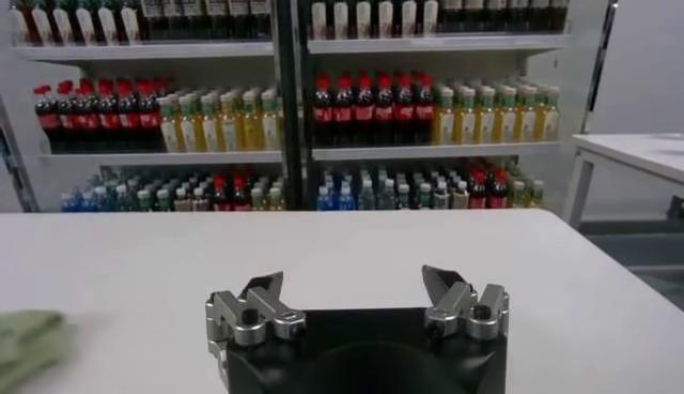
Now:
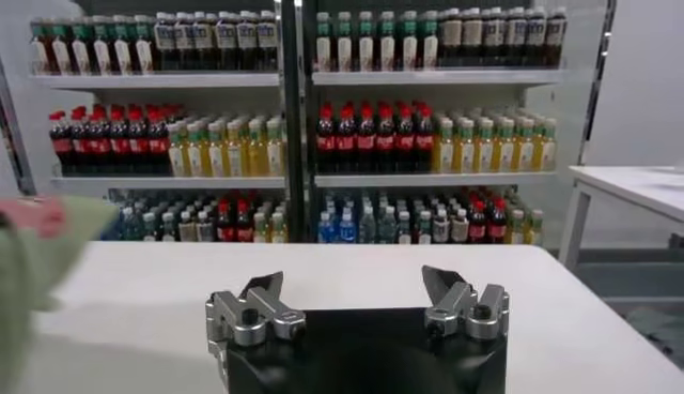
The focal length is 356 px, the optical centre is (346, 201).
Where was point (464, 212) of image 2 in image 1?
[464, 184]
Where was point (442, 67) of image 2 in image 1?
[443, 34]
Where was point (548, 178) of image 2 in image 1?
[550, 148]
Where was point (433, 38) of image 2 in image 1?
[433, 1]
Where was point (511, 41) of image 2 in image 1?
[514, 4]
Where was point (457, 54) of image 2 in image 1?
[458, 18]
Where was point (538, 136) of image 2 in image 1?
[540, 105]
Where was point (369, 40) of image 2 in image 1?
[366, 4]
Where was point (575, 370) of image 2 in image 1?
[591, 328]
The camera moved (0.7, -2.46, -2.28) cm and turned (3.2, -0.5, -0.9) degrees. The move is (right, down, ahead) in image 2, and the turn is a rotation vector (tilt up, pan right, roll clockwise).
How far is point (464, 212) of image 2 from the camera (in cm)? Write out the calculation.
In image 1: (464, 184)
Lens distortion: small
Without the rotation = (464, 184) rotated by (-3.2, 0.5, 0.9) degrees = (467, 206)
Shift in y = 206 - 212 = -6 px, too small to triangulate
Depth: about 133.0 cm
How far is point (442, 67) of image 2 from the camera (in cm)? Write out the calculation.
In image 1: (443, 34)
Lens distortion: small
Without the rotation = (443, 34) rotated by (-3.2, 0.5, 0.9) degrees = (446, 59)
Shift in y = 59 - 67 = -8 px, too small to triangulate
Depth: about 125.2 cm
